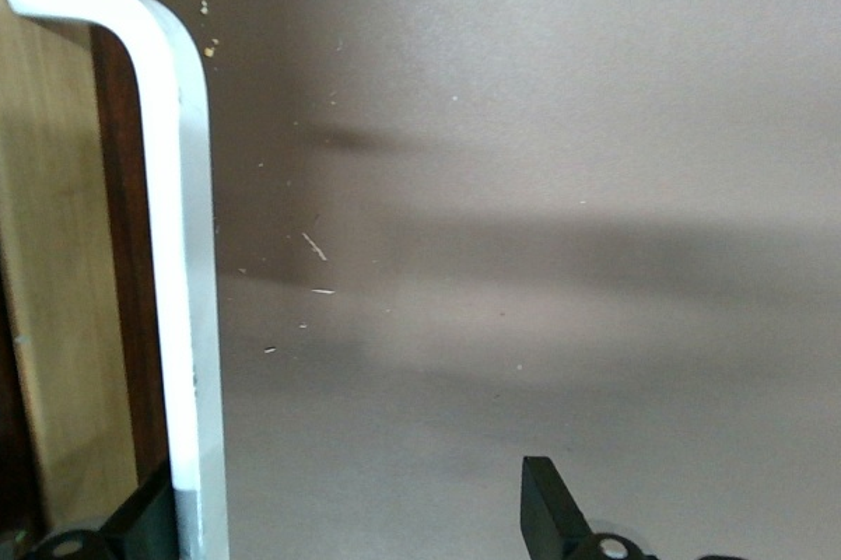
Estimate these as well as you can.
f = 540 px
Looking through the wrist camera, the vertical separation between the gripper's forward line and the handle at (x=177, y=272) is 2.5 inches up.
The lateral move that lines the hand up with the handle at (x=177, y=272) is 1.4 inches left.
